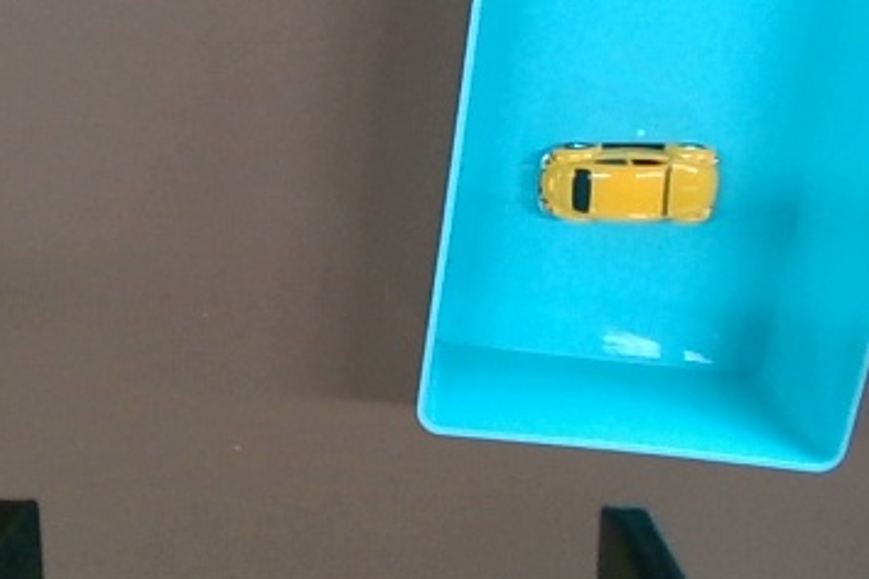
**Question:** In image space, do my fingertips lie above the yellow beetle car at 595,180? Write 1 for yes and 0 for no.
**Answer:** 0

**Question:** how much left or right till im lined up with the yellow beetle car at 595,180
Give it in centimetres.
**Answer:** right 13.2

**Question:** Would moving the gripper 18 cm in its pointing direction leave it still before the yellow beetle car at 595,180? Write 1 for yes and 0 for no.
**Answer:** 1

